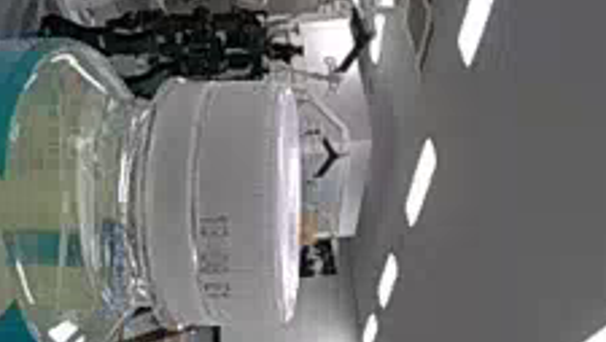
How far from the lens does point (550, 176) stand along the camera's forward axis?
10.649 ft

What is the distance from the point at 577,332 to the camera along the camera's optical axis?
3.020m

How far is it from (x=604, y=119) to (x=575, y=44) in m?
0.449

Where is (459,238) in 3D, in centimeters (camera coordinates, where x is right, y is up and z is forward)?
(120.4, -52.6, 458.7)

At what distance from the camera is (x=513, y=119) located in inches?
143.47

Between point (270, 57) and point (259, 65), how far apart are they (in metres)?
0.098

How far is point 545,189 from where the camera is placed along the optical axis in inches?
129.68

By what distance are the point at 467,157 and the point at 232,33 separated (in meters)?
2.178

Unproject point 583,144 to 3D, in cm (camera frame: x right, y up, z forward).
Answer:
(136.2, 12.9, 293.1)

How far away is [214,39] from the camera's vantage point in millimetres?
2941

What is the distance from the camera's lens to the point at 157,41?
9.633 ft

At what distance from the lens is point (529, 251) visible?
3.504 meters

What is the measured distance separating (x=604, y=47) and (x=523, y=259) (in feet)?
4.567

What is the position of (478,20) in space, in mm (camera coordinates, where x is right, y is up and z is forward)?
(1153, 998, 3991)

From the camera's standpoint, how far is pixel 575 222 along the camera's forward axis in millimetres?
3024

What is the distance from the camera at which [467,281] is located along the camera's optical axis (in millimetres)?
4462
